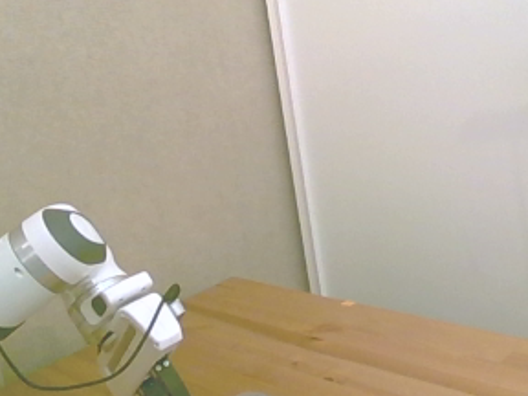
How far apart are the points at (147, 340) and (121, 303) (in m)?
0.055
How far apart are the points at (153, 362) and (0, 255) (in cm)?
21.2
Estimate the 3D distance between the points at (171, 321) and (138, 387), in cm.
13.5
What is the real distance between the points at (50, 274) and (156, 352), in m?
0.150
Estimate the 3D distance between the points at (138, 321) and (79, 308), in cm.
10.4
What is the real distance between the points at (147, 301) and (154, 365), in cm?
8.0
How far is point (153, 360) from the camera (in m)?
0.863
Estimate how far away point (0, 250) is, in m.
0.827
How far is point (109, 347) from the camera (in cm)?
92.1
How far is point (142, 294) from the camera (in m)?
0.875
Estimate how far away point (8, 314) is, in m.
0.828
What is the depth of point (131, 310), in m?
0.844
